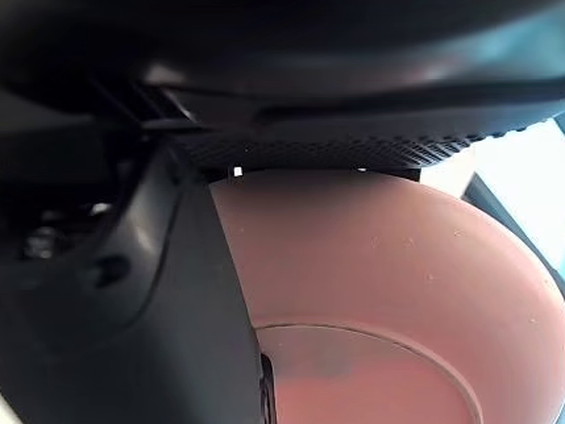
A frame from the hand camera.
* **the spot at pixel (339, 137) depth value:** 6.2 centimetres
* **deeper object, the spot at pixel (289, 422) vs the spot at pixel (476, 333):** the spot at pixel (289, 422)
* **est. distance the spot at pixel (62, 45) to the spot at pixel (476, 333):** 10.1 centimetres
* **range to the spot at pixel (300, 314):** 9.4 centimetres
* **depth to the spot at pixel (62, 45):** 5.0 centimetres
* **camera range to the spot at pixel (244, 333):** 7.7 centimetres
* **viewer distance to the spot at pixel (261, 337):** 10.0 centimetres
